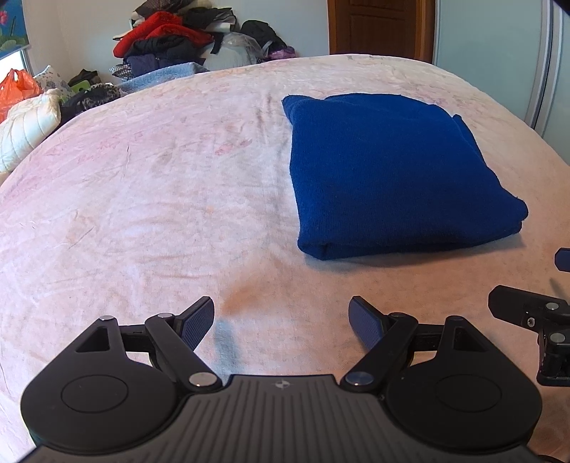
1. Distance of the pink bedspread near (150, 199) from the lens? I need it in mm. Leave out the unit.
259
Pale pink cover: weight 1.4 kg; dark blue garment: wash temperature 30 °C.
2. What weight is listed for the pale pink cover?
1.4 kg
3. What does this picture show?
It shows a dark blue garment folded on a pale pink cover, with piles of clothes behind it and black gripper parts in the foreground.
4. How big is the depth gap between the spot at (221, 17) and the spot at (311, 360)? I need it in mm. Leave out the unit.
1324
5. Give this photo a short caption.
Folded blue garment on a pink cover
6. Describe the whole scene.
A folded dark blue garment lies on a wide, pale pink bed-like surface. Piles of clothes and bags sit along the far edge, with a dark wooden door or panel behind them. Black gripper parts are visible at the bottom and right edges of the photo.
